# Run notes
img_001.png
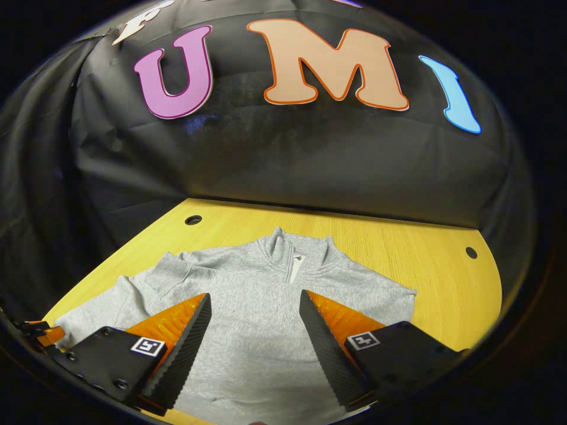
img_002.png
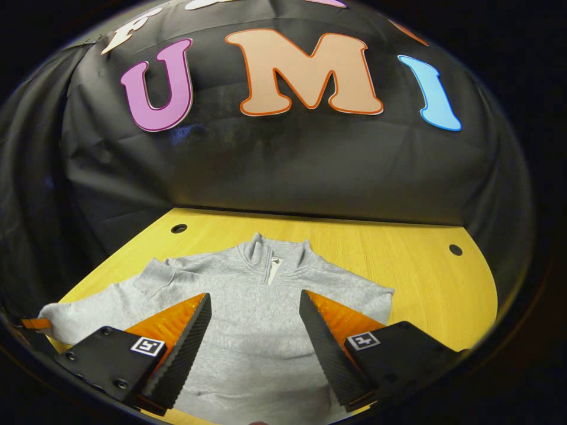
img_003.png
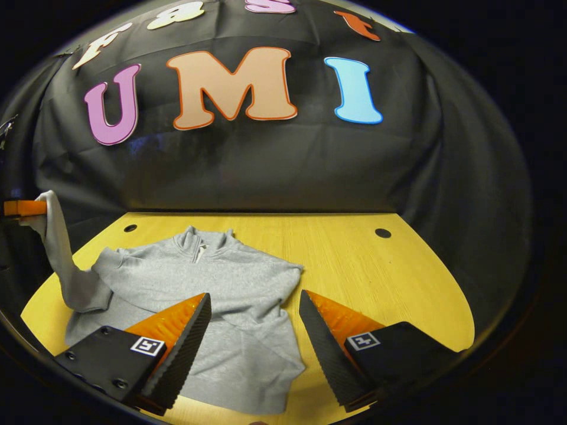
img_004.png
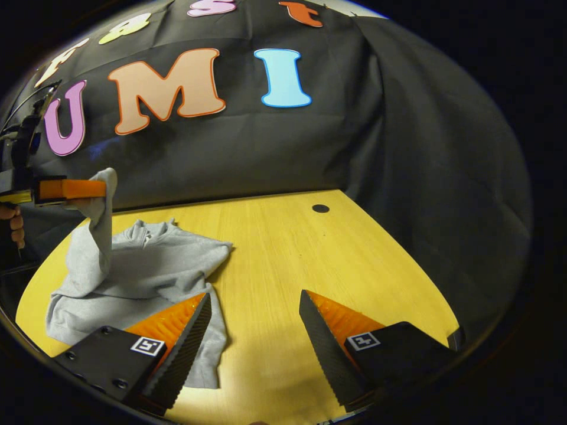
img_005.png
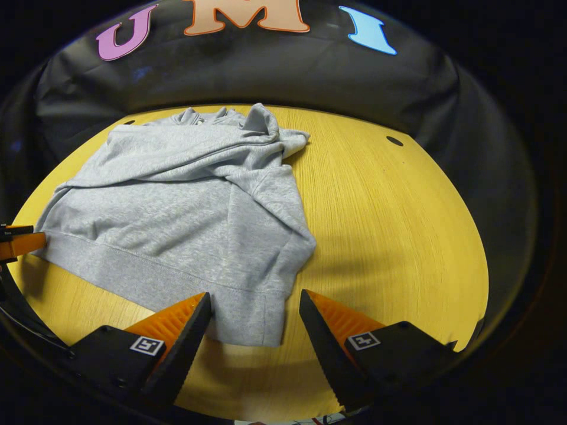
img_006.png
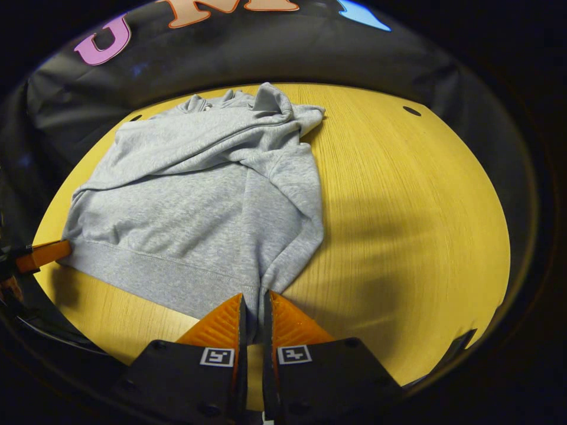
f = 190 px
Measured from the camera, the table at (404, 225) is 18.2 cm away.
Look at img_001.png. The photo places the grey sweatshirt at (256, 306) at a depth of 27.3 cm.
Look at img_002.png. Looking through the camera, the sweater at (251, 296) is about 31.0 cm away.
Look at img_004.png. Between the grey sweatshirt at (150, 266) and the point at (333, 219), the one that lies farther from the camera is the point at (333, 219).
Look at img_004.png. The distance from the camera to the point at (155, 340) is 5.4 cm.
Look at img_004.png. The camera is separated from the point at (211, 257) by 36.1 cm.
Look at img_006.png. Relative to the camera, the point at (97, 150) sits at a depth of 34.2 cm.
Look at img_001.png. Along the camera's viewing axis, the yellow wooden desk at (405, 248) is 40.8 cm out.
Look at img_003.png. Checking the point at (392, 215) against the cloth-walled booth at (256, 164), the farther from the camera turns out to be the point at (392, 215).
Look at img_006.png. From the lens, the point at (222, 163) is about 23.2 cm away.
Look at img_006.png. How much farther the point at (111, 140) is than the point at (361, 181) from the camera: 13.8 cm.
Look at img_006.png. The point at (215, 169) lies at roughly 22.7 cm from the camera.
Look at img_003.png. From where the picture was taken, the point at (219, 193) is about 60.1 cm away.
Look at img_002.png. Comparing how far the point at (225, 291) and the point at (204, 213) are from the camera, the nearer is the point at (225, 291).
